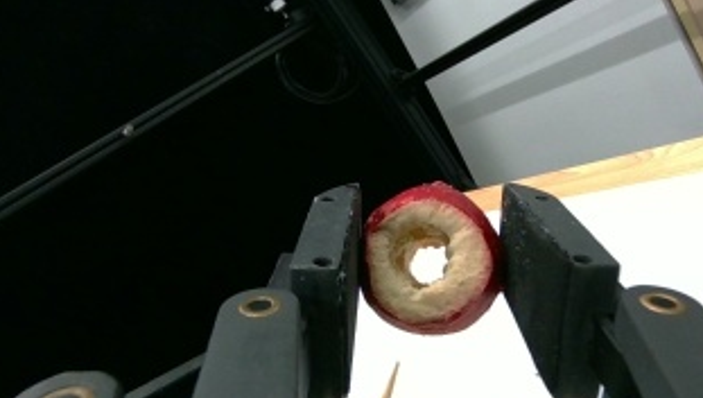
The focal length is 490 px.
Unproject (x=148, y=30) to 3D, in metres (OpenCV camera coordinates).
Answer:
(-0.519, -0.433, 1.297)

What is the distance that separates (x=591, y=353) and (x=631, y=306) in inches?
0.42

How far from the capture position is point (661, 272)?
0.957 feet

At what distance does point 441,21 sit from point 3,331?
5.088 feet

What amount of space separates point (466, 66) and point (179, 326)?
128.4 centimetres

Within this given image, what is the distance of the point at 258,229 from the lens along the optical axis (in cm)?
141.1

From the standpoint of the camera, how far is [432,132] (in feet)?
5.285

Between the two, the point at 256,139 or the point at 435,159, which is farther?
the point at 435,159

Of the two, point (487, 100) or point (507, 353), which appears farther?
point (487, 100)

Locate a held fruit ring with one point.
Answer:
(432, 261)

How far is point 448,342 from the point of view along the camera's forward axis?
377 mm

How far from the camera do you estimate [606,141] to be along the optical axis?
156.8 centimetres

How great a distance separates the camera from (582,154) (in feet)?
5.429

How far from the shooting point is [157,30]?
1.309 meters

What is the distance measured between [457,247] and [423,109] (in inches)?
63.42

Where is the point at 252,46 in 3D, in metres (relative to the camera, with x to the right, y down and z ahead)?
(-0.287, -0.446, 1.454)

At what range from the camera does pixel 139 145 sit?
125.7 cm

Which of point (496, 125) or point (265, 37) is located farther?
point (496, 125)
